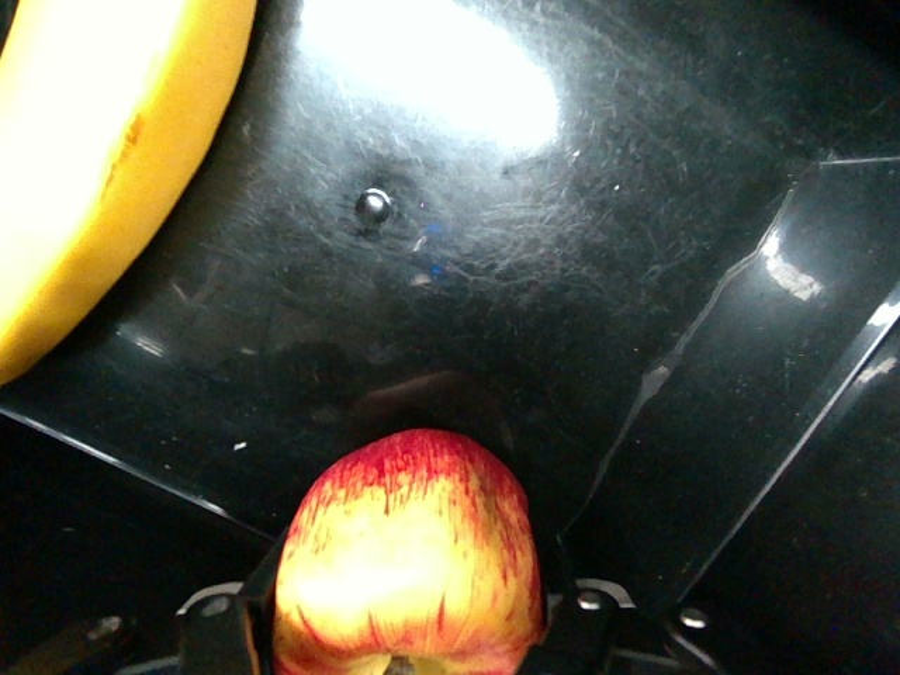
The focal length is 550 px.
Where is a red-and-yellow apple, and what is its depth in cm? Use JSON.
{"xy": [408, 543], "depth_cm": 10.7}
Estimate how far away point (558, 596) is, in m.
0.118
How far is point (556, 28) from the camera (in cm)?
13.9
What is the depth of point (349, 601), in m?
0.102
